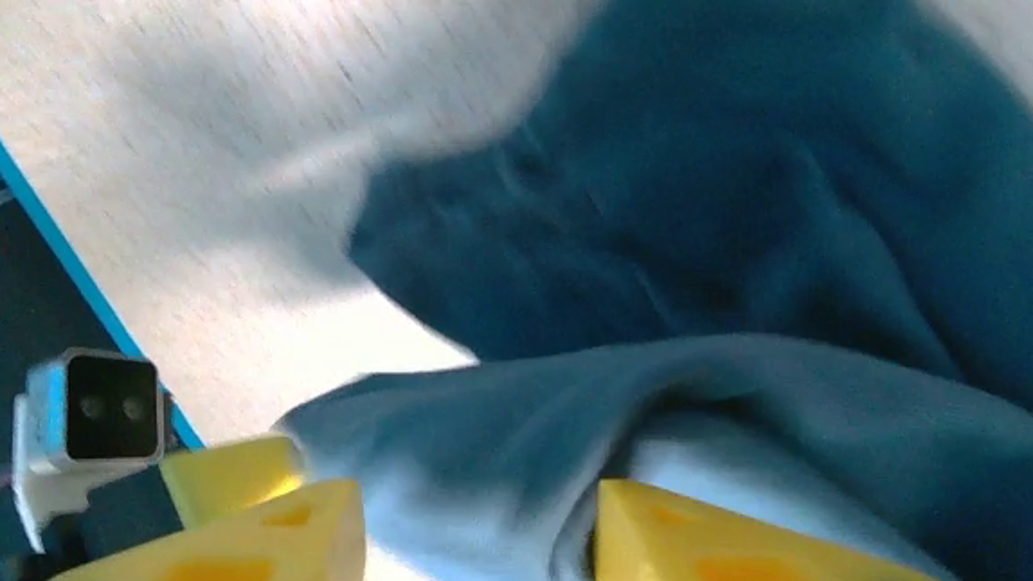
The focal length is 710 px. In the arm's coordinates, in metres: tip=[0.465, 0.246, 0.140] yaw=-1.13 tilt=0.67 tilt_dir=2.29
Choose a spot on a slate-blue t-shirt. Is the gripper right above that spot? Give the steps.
Slate-blue t-shirt: pixel (754, 173)
Where the gripper would land: (778, 159)
Gap right in the picture: about -0.005 m
Gap up in the picture: about -0.005 m
Picture right, in the arm's axes = (cos(yaw), sin(yaw)) = (cos(-1.13), sin(-1.13)) = (0.427, -0.904)
Picture up, in the arm's axes = (-sin(yaw), cos(yaw)) = (0.904, 0.427)
Move = gap right * picture right + gap up * picture up = -0.005 * (0.427, -0.904) + (-0.005) * (0.904, 0.427) = (-0.007, 0.002) m
New position = tip + move = (0.465, 0.246) + (-0.007, 0.002) = (0.458, 0.248) m
Length of the move = sqrt((-0.007)^2 + 0.002^2) = 0.007 m
Lined up (within 0.02 m)? 0.007 < 0.02, so yes
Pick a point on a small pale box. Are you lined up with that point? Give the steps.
Small pale box: pixel (94, 416)
Where the gripper would land: (778, 159)
Gap right in the picture: about -0.188 m
Gap up in the picture: about -0.119 m
Picture right, in the arm's axes = (cos(yaw), sin(yaw)) = (cos(-1.13), sin(-1.13)) = (0.427, -0.904)
Picture up, in the arm's axes = (-sin(yaw), cos(yaw)) = (0.904, 0.427)
Move = gap right * picture right + gap up * picture up = -0.188 * (0.427, -0.904) + (-0.119) * (0.904, 0.427) = (-0.188, 0.119) m
New position = tip + move = (0.465, 0.246) + (-0.188, 0.119) = (0.277, 0.365) m
Length of the move = sqrt((-0.188)^2 + 0.119^2) = 0.222 m
Lined up (within 0.02 m)? 0.222 >= 0.02, so no
